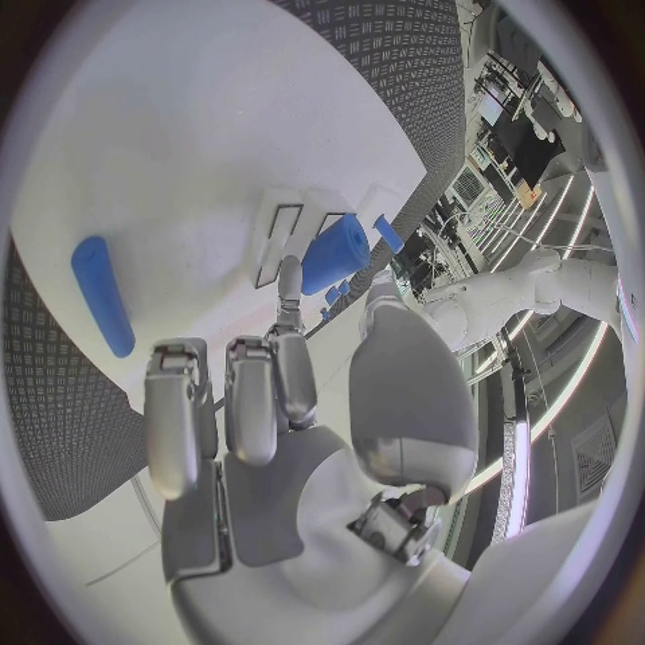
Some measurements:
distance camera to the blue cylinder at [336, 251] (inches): 4.5
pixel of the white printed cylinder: Can't see any white printed cylinder
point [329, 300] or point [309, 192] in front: point [309, 192]
